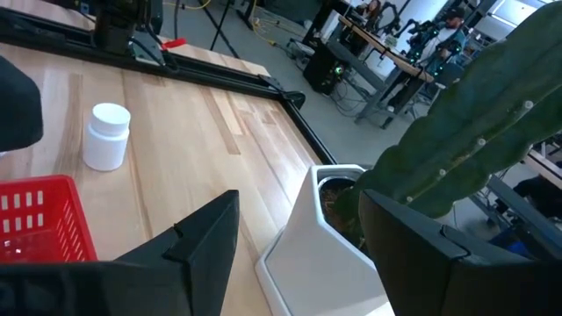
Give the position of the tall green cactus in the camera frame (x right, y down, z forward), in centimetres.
(13.1, -2.2, 18.8)
